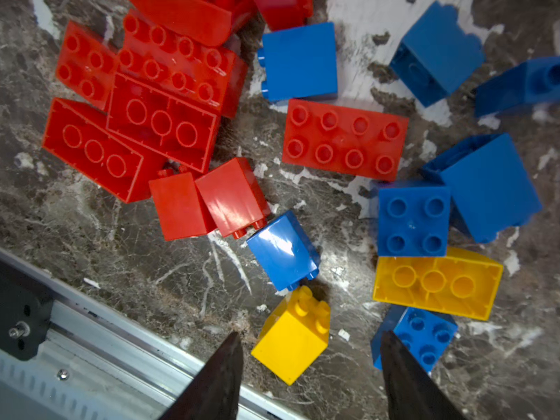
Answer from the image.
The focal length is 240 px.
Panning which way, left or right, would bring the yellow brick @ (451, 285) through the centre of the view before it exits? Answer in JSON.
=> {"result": "right"}
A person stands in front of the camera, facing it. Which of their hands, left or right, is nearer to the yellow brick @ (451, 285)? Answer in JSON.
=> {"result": "left"}
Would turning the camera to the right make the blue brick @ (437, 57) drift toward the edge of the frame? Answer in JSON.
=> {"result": "no"}
